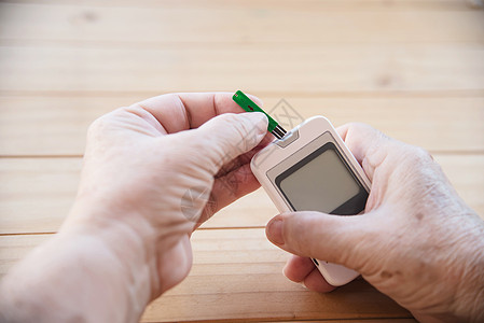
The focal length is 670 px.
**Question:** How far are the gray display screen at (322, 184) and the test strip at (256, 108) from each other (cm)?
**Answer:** About 5.1 cm

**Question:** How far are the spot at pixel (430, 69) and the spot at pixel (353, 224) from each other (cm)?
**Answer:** About 17.0 cm

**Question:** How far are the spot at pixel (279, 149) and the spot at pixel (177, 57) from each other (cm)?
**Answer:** About 12.1 cm

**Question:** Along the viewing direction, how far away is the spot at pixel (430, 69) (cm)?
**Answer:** About 42.1 cm

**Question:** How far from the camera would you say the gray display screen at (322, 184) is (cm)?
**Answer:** About 32.9 cm

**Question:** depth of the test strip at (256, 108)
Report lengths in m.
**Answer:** About 0.335 m

